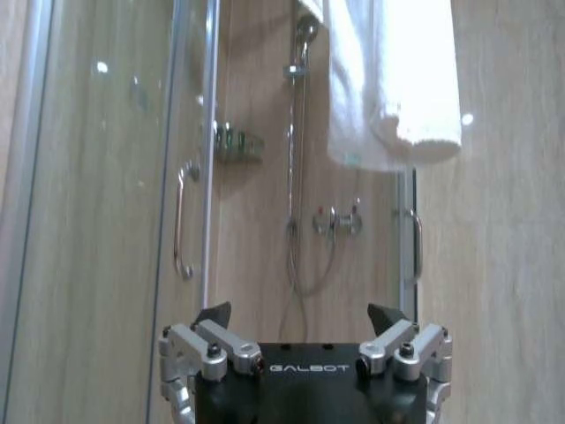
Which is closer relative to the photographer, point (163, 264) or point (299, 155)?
point (163, 264)

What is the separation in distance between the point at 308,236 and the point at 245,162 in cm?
39.4

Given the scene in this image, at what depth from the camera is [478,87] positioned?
1.060m

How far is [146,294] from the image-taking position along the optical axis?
46.5 cm

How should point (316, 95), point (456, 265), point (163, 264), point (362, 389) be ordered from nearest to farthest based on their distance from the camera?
point (362, 389) < point (163, 264) < point (456, 265) < point (316, 95)

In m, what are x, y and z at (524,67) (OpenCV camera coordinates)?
(0.843, -0.406, 1.023)

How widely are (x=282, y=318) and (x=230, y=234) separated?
36.2 centimetres

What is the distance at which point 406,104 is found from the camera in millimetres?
487

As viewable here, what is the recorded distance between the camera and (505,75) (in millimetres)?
1037

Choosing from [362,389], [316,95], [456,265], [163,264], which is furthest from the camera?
[316,95]

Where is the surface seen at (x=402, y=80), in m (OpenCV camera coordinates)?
(0.189, -0.172, 0.476)

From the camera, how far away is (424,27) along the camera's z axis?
1.678 feet

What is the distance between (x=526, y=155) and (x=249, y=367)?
122.5cm

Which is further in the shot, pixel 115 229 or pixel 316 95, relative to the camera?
pixel 316 95

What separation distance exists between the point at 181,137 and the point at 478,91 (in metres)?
1.080

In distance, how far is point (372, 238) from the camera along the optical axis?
111.5 cm

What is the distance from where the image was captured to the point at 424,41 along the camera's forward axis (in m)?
0.507

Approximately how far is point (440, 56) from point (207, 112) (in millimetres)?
413

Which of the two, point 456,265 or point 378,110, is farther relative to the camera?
point 456,265

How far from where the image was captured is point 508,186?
3.259 ft

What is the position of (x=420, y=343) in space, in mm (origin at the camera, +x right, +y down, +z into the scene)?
(65, 46, 142)

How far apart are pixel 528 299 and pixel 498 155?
0.374 m

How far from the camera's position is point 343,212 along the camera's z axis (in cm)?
116.0
